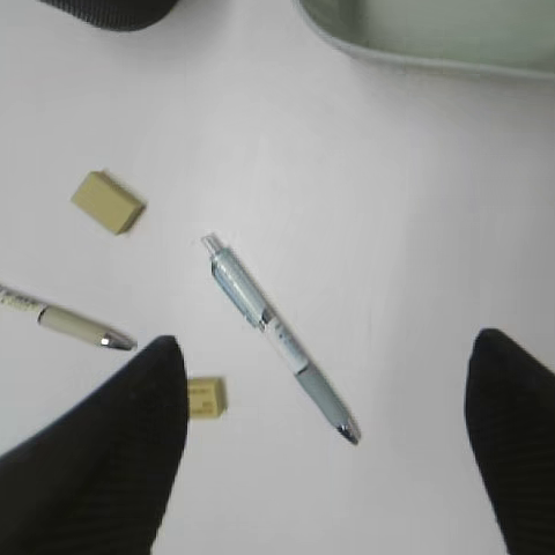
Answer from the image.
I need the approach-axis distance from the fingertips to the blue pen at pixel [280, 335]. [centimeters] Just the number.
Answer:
17
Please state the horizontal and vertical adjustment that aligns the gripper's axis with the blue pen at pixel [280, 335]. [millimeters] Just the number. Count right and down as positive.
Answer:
[-24, 101]
